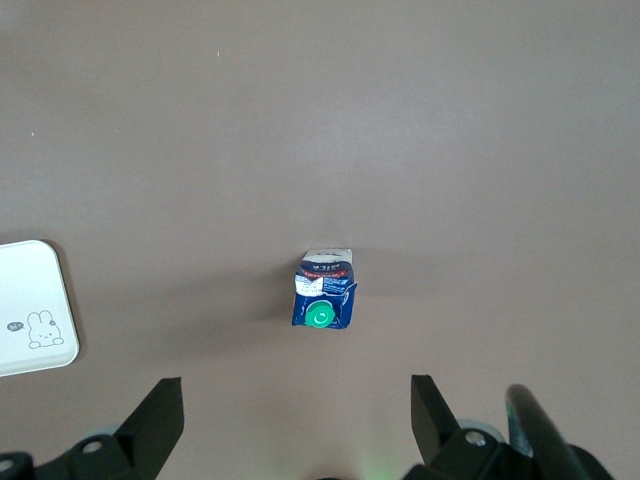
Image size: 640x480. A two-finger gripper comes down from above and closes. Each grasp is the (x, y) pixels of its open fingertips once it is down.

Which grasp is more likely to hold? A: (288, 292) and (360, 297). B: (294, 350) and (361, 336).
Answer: A

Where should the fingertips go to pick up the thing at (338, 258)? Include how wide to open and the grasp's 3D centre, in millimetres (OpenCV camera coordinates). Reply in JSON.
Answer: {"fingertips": [[288, 306], [358, 290]], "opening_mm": 90, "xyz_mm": [1, 71, 485]}

